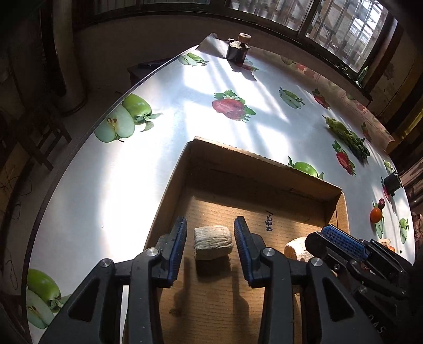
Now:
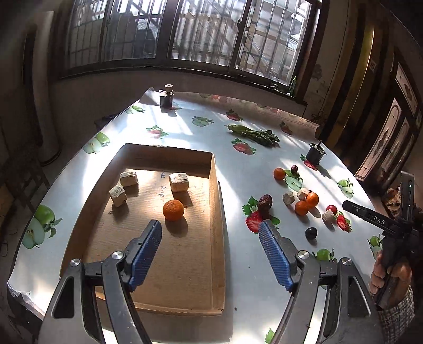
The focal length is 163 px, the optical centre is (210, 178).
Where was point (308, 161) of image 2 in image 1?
[386, 188]
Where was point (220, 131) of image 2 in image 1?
[317, 124]
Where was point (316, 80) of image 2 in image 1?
[386, 78]
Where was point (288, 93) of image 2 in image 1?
[357, 81]
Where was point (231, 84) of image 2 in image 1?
[301, 52]
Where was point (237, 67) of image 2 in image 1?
[307, 35]
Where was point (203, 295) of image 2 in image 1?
out of view
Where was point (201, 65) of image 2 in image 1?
[266, 22]
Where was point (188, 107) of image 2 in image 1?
[265, 70]
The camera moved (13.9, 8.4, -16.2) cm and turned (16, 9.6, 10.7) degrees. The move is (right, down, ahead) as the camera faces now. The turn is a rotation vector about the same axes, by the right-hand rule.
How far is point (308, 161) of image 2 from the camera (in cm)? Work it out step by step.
Same point in image 1: (386, 188)
Lens distortion: too large to triangulate
Estimated depth ≈ 52.2 cm
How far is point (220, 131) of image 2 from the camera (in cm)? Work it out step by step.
Same point in image 1: (317, 124)
Lens distortion: too large to triangulate
Estimated depth ≈ 52.8 cm
